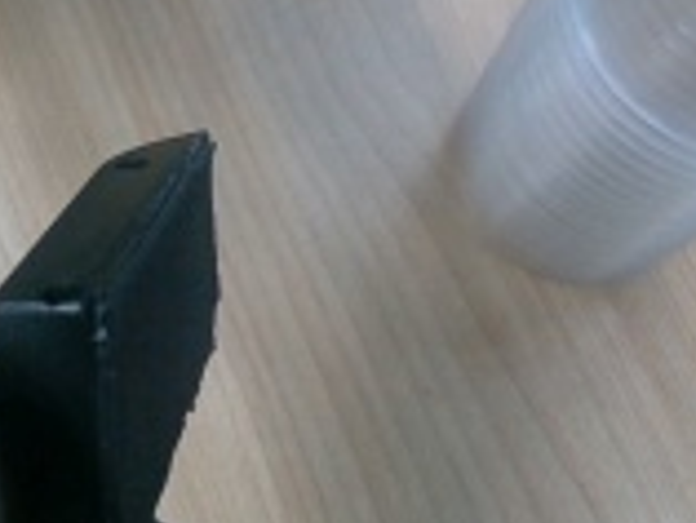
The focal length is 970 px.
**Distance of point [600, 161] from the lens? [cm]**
The distance from the camera to point [600, 161] is 19.8 centimetres.

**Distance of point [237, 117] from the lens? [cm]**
The distance from the camera to point [237, 117] is 26.0 centimetres.

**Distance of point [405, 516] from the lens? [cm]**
The distance from the camera to point [405, 516] is 24.1 centimetres.

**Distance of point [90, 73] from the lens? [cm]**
The distance from the camera to point [90, 73] is 25.6 centimetres.

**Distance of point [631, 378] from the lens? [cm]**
The distance from the camera to point [631, 378] is 26.0 centimetres.

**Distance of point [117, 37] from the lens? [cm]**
The distance from the camera to point [117, 37] is 26.1 centimetres.

